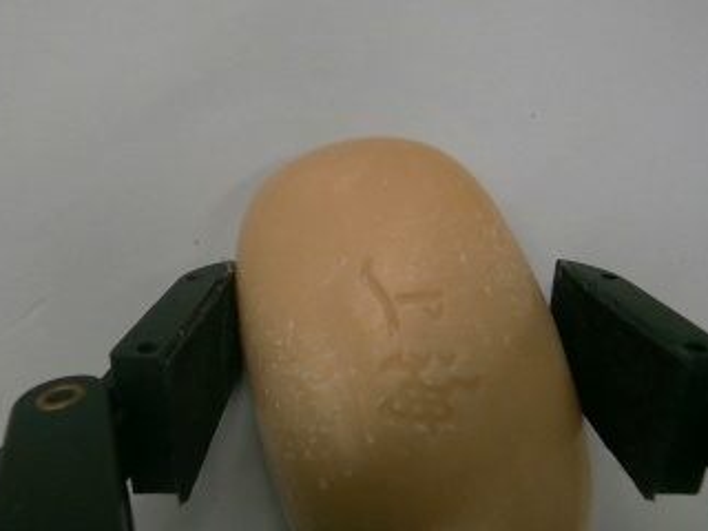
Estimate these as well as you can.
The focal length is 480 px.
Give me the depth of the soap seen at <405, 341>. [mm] Close to 69 mm.
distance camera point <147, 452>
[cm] I'd say 6.3 cm.
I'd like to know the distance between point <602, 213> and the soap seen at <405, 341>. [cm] Looks like 7.5 cm.
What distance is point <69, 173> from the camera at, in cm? About 11.5 cm from the camera.
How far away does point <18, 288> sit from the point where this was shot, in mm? It's 105 mm away.
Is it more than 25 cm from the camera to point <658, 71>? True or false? False.
